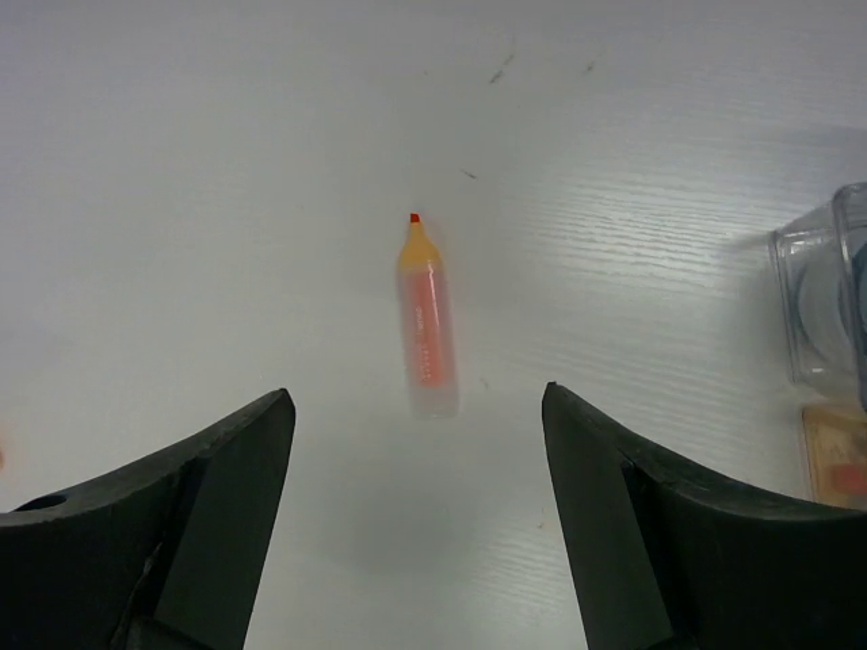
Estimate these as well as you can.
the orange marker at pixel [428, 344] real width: 25 mm
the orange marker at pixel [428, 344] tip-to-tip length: 108 mm
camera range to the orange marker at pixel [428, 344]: 280 mm
